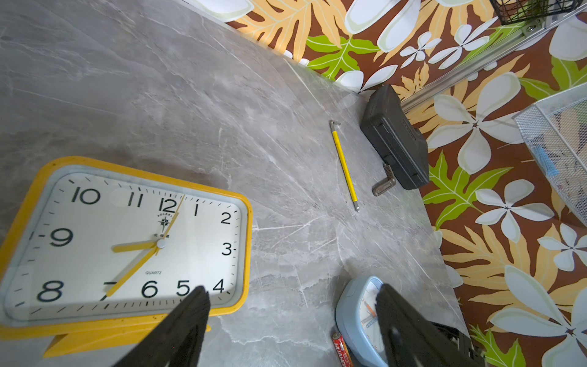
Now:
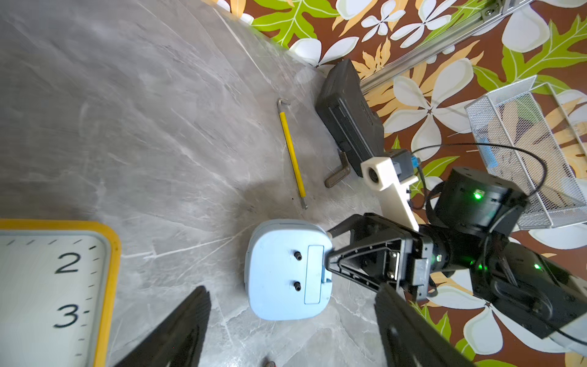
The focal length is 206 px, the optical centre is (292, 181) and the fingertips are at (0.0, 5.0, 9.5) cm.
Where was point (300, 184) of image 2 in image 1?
[352, 190]
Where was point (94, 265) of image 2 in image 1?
[237, 222]
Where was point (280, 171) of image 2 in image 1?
[335, 178]
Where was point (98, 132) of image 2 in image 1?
[227, 145]
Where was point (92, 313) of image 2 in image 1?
[237, 251]
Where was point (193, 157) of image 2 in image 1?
[276, 163]
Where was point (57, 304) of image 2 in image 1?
[222, 241]
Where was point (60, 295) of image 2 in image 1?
[223, 236]
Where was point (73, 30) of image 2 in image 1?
[214, 84]
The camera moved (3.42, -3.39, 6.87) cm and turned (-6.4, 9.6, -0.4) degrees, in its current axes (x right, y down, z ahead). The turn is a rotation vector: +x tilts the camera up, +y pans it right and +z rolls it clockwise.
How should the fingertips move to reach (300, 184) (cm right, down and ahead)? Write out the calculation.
Same point in image 1: (352, 190)
Lens distortion: small
Corrected for the turn = (352, 190) rotated by (6.4, -9.6, 0.4) degrees = (316, 167)
Parallax in y = 167 - 184 = -17 px
Pixels from centre = 167 - 181 = -14 px
Depth = (focal length * move down - pixels from centre * move ahead) / parallax = (206 * (-3.39) - (-14) * 6.87) / (-17) = (-698.34 - (-96.18)) / (-17) = -602.16 / (-17) = 35.4 cm
Right of the camera = (x - centre x) * depth / focal length = (300 - 292) * 35.4 / 206 = 1.4 cm
Down from the camera = (y - centre y) * depth / focal length = (184 - 181) * 35.4 / 206 = 0.5 cm
From the fingertips = (right, down, depth) - fingertips = (1.4, 0.5, 35.4) - (0.0, 5.0, 9.5) = (1.4, -4.5, 25.9) cm
Would the fingertips close on that exact spot? no
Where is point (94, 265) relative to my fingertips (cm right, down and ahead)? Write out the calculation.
Same point in image 1: (237, 222)
Lens distortion: small
Corrected for the turn = (237, 222) rotated by (6.4, -9.6, 0.4) degrees = (199, 200)
Parallax in x = 199 - 94 = 105 px
Pixels from centre = 199 - 292 = -93 px
Depth = (focal length * move right - pixels from centre * move ahead) / parallax = (206 * 3.42 - (-93) * 6.87) / 105 = (704.52 - (-638.91)) / 105 = 1343.43 / 105 = 12.8 cm
Right of the camera ≈ -12.3 cm
Down from the camera ≈ 4.9 cm
From the fingertips = (right, down, depth) - fingertips = (-12.3, 4.9, 12.8) - (0.0, 5.0, 9.5) = (-12.3, -0.1, 3.3) cm
Would the fingertips close on that exact spot? no
